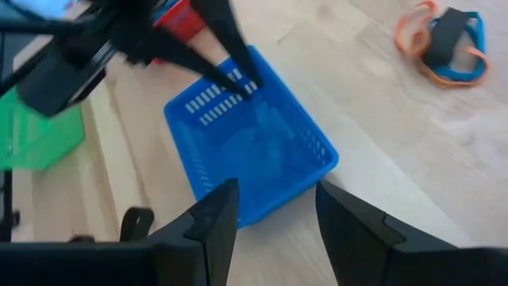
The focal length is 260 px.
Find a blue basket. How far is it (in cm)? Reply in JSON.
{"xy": [252, 140], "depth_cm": 27.8}
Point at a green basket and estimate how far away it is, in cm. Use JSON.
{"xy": [40, 138], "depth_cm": 35.1}
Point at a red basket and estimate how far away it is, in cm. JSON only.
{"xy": [182, 21], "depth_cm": 35.4}
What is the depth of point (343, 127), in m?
0.247
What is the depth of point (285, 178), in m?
0.248
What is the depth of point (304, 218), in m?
0.230
